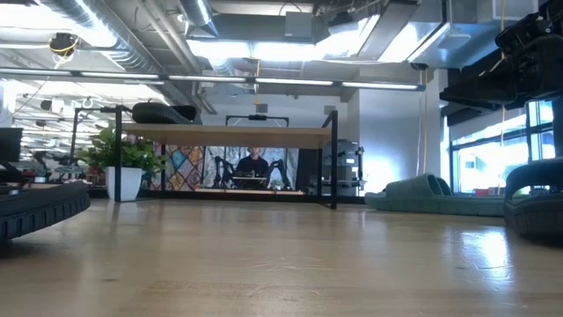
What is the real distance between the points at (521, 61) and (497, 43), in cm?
5.5
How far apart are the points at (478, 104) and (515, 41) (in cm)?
9.0
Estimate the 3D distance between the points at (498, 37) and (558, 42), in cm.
12.4
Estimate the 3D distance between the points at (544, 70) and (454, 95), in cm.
9.9
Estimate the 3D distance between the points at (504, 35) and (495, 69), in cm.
7.3
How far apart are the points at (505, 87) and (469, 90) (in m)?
0.039
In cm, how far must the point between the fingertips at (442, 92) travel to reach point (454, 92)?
2.1
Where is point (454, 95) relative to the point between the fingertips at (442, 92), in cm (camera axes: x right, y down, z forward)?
0.5, 0.8, -2.0
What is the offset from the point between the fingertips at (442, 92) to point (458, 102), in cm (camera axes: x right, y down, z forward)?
2.8, 1.3, 0.8
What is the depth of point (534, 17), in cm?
35.6
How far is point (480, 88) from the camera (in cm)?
38.4
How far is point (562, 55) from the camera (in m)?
0.306
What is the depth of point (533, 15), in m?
0.364
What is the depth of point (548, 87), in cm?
31.1
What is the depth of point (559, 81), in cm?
30.7
